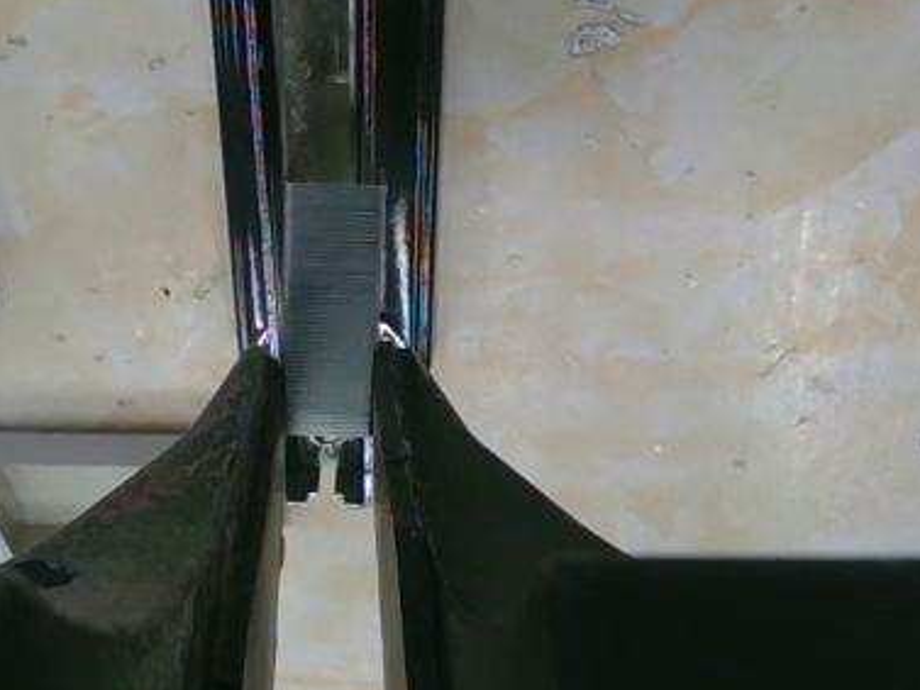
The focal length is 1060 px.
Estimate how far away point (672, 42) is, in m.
0.158
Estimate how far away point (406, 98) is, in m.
0.152
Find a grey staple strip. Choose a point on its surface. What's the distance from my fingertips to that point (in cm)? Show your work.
Where the fingertips would meet: pixel (338, 362), depth ≈ 14.9 cm
Grey staple strip: pixel (333, 220), depth ≈ 13.0 cm
Forward = object depth − fingertip depth = 13.0 − 14.9 = -1.9 cm
Right of the fingertips ≈ 0.0 cm
Down from the fingertips ≈ -2.0 cm
Distance = √(forward² + right² + down²) = √((-1.9)² + 0.0² + (-2.0)²) = 2.8 cm
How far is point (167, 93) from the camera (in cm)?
17.1
